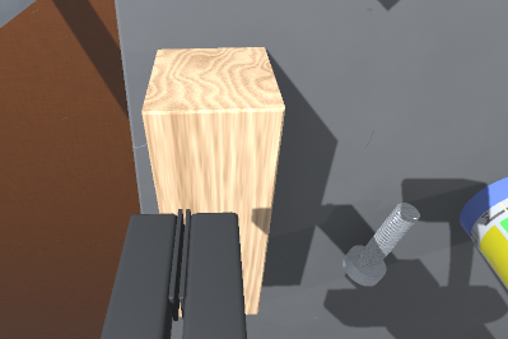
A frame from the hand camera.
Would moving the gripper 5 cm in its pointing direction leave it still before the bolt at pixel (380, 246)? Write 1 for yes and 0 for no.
1
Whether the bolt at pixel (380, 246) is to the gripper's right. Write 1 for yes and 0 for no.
1
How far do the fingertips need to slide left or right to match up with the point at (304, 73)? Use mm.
Something like 57 mm right.
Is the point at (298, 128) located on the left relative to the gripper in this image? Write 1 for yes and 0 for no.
0
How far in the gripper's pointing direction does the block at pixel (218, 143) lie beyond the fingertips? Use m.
The block at pixel (218, 143): 0.048 m.
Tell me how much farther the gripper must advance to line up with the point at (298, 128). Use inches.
4.3 in forward.
